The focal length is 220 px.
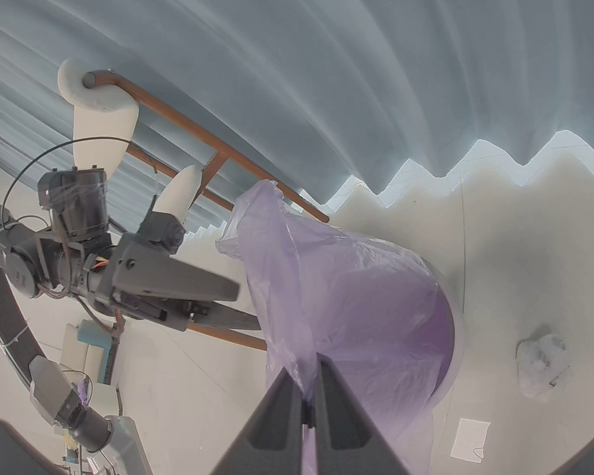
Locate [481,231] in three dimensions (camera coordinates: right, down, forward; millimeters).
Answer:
(381, -17, 378)

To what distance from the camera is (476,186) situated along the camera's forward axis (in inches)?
16.48

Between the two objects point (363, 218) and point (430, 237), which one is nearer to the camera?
point (430, 237)

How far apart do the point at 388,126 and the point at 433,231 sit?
0.267m

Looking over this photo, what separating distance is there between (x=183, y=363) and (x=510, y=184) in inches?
58.41

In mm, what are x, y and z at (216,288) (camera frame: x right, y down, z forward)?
(-51, 32, 137)

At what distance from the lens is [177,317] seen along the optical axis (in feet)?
0.569

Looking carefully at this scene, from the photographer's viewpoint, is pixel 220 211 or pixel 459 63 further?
pixel 220 211

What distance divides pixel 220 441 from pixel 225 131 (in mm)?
1009

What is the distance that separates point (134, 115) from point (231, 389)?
0.863 metres

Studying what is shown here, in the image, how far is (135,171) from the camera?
2.770ft

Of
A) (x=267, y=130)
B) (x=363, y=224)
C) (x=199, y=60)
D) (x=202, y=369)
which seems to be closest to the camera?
(x=199, y=60)

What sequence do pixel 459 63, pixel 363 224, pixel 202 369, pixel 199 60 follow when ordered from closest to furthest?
pixel 459 63 < pixel 199 60 < pixel 363 224 < pixel 202 369

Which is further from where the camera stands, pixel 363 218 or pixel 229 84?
pixel 363 218

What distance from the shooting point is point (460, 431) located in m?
0.249

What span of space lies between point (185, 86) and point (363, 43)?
0.363 meters

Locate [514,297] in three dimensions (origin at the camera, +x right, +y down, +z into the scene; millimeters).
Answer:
(390, 104, 288)

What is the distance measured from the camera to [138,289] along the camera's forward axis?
4.71 inches

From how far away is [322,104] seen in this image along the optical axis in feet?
1.319

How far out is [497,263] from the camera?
33.3cm

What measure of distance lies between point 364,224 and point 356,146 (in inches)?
8.77

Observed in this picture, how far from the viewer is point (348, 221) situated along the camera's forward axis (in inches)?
26.02

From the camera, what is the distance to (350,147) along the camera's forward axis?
477 mm
